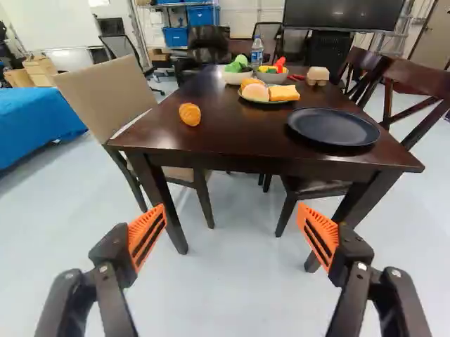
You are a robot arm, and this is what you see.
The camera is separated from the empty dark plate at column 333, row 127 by 50.6 centimetres.
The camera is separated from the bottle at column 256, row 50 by 88.1 centimetres.
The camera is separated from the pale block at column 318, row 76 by 83.3 centimetres.
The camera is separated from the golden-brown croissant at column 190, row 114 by 51.4 centimetres.
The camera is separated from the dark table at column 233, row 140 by 45.8 centimetres.
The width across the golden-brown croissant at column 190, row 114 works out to 6.8 centimetres.
